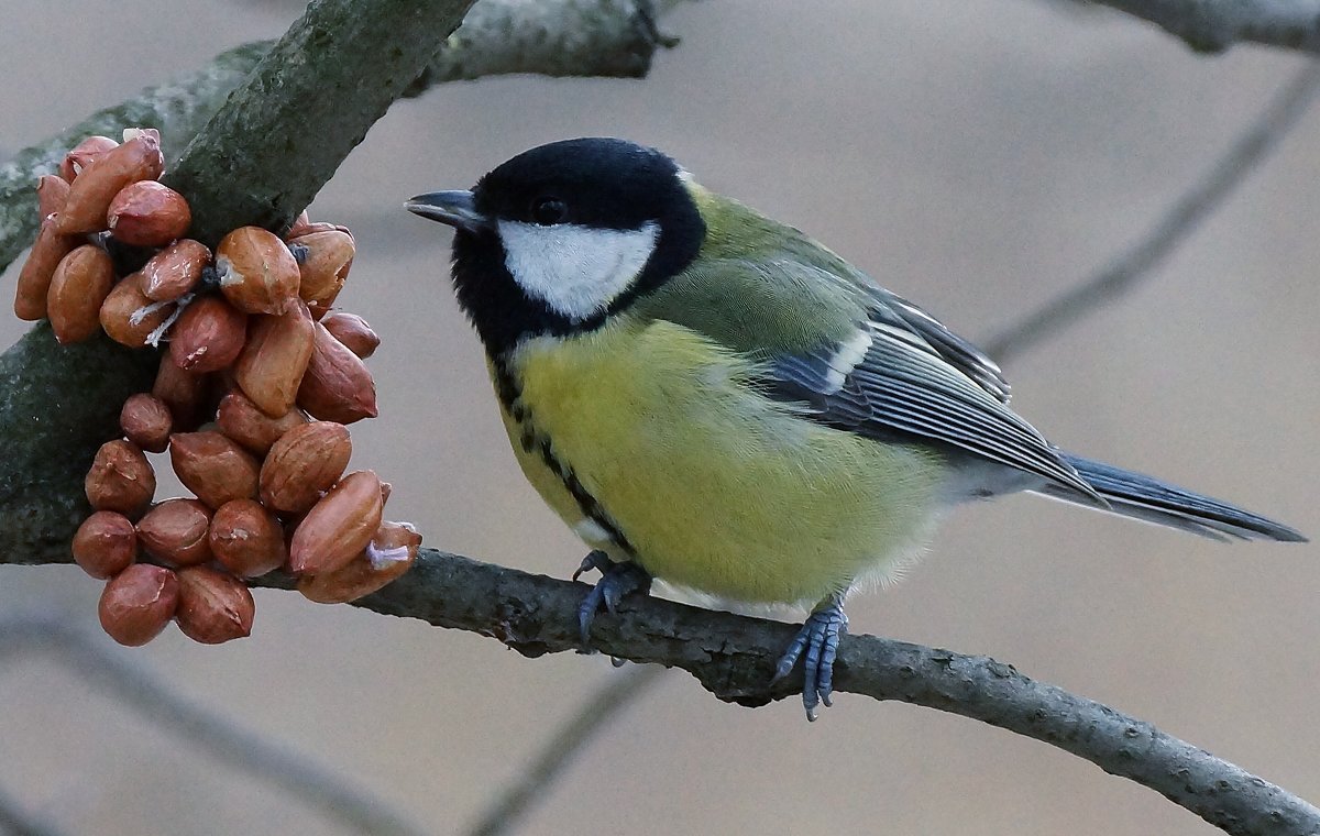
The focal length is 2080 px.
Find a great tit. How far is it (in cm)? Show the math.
Position in the image: (741, 396)
Opposite edges: (405, 205), (1296, 535)
Apparent size = √((1296 − 405)² + (535 − 205)²) = 950 px
Actual size ≈ 14.4 cm
Depth = focal length × actual size / apparent size = 2080 × 14.4 / 950 = 31.5 cm
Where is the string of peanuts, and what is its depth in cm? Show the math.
Position in the image: (212, 402)
Opposite edges: (125, 132), (311, 600)
Apparent size = √((311 − 125)² + (600 − 132)²) = 504 px
Actual size ≈ 5.8 cm
Depth = focal length × actual size / apparent size = 2080 × 5.8 / 504 = 23.9 cm
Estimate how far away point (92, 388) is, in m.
0.245
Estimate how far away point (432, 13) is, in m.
0.228
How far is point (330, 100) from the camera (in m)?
0.233
